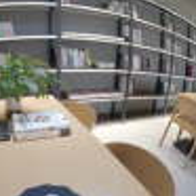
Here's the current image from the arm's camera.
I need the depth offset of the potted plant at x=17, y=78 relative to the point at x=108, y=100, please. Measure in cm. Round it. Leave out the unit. -188
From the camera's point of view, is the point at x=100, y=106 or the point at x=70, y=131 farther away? point at x=100, y=106
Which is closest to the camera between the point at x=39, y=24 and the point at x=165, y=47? point at x=39, y=24
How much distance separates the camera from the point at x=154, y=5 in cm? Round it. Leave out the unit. 287
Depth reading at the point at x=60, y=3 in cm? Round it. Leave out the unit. 198
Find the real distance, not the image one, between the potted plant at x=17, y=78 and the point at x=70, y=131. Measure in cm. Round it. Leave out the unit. 38
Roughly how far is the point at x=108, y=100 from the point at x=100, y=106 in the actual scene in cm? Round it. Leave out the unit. 40
